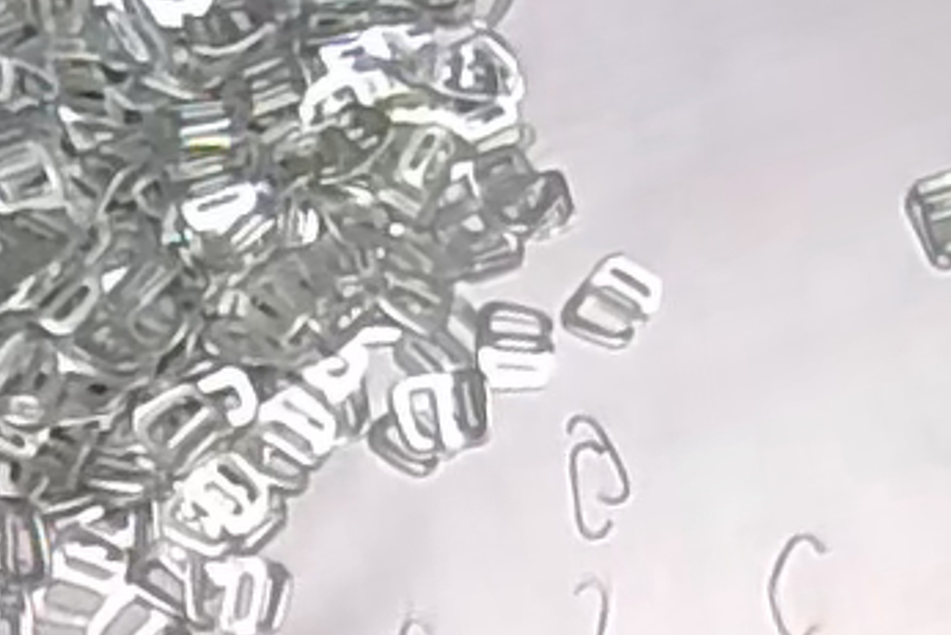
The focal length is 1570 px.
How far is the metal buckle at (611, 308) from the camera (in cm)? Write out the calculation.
Opposite edges: (643, 266), (584, 342)
True size ≈ 3.4 cm
Size in pixels = sqrt((643 - 584)^2 + (342 - 266)^2) = 96 px
Depth = focal length * true size / size in pixels = 1570 * 3.4 / 96 = 55.6 cm
